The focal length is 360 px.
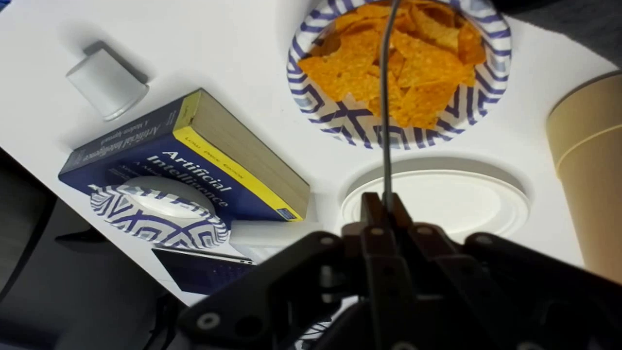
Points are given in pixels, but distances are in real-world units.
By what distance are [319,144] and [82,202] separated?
44.3 centimetres

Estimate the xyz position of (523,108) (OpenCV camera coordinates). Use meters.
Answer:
(0.175, -0.057, 0.299)

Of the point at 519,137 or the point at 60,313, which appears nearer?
the point at 519,137

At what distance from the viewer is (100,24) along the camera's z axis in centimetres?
28.0

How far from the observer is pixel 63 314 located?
2.058m

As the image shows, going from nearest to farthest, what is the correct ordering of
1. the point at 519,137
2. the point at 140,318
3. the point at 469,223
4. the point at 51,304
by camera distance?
the point at 519,137 < the point at 469,223 < the point at 51,304 < the point at 140,318

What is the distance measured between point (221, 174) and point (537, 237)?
0.432 meters

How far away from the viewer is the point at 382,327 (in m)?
0.074

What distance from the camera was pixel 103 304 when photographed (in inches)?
89.96

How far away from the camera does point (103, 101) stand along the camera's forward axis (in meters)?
0.294

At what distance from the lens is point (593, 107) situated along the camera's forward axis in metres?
0.258

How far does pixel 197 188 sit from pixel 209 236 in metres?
0.077

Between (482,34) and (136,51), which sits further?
(136,51)

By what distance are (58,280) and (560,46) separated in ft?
8.239

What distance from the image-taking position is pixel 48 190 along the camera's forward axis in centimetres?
127.3

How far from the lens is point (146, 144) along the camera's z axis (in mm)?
341

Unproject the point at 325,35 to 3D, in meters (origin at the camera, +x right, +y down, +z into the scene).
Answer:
(0.008, -0.093, 0.236)

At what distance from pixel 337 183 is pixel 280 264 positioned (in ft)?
1.097

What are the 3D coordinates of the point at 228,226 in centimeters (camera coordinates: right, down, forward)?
(-10.7, 6.2, 44.4)

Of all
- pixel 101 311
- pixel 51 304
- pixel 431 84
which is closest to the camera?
pixel 431 84

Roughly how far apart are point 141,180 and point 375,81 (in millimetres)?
258

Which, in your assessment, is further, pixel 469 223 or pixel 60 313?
pixel 60 313

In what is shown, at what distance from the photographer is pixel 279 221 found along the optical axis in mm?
441
